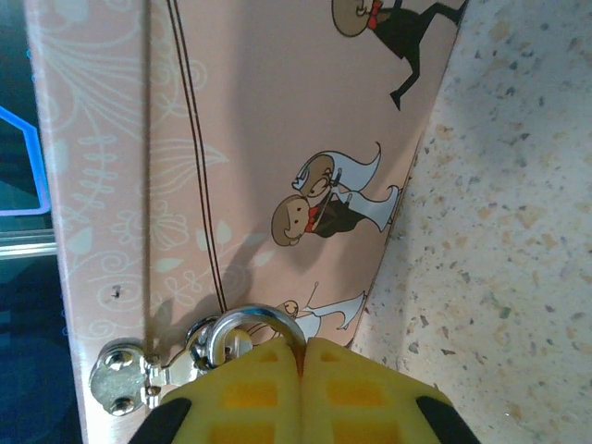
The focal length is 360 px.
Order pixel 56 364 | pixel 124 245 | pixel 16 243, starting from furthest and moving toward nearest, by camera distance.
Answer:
pixel 16 243, pixel 56 364, pixel 124 245

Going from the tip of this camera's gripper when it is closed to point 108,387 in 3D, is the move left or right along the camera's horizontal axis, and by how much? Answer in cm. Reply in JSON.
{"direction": "left", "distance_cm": 4.3}

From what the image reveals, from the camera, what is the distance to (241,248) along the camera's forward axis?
0.274ft

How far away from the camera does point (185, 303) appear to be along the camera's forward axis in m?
0.081

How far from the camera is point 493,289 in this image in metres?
0.083

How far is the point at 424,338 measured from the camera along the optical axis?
0.102 meters

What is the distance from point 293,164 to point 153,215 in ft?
0.106

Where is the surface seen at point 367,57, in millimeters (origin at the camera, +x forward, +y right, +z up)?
(79, 15, 37)

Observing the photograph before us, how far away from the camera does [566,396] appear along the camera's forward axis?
0.236 ft

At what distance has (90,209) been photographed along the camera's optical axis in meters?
0.062

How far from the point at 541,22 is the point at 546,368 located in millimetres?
70

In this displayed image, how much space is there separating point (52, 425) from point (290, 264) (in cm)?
71.8

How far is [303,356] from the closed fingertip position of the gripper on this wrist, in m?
0.013

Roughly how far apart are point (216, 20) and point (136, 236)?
0.041 metres

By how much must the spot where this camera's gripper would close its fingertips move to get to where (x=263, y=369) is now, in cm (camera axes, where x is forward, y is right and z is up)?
(-1.8, -0.8, 0.5)

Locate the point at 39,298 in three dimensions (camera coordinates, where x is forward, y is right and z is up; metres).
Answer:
(0.687, -0.495, -0.139)

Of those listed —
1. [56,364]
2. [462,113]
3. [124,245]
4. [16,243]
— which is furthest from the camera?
[16,243]

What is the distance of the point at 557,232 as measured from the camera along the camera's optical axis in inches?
2.80

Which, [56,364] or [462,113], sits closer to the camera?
[462,113]

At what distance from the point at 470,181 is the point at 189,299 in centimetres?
7.1

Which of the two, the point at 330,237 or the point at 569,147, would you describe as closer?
the point at 569,147

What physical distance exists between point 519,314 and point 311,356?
0.047 metres

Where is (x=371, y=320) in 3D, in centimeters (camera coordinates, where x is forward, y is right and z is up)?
(12.1, 2.5, -3.2)

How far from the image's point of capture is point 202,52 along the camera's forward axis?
62 mm

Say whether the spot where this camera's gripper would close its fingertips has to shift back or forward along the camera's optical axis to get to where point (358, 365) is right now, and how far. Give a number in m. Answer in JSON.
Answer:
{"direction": "back", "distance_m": 0.018}

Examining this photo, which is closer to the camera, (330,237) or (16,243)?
(330,237)

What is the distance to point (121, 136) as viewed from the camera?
0.061 metres
